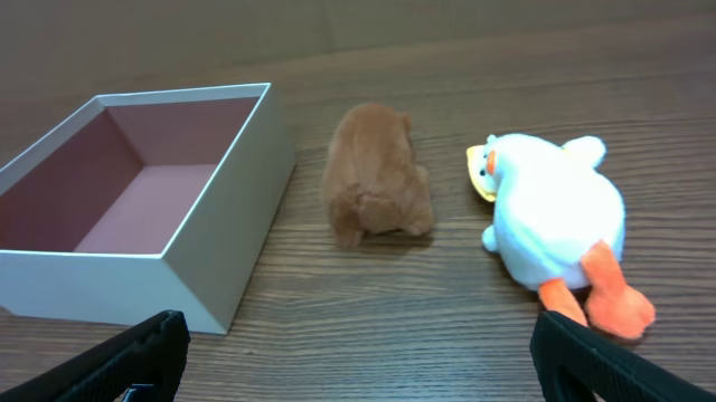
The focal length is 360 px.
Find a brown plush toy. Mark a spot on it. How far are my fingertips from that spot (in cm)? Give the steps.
Where the fingertips would meet: pixel (354, 332), depth ≈ 9.5 cm
Brown plush toy: pixel (376, 191), depth ≈ 25.6 cm
Forward = object depth − fingertip depth = 25.6 − 9.5 = 16.1 cm
Right of the fingertips ≈ 1.5 cm
Down from the fingertips ≈ -4.0 cm
Straight-line distance = √(forward² + right² + down²) = √(16.1² + 1.5² + (-4.0)²) = 16.7 cm
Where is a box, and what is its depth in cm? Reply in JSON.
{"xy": [142, 191], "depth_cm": 38.8}
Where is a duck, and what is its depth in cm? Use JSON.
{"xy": [553, 233], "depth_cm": 20.8}
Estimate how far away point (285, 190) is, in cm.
35.8
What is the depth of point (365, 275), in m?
0.276
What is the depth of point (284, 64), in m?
0.583
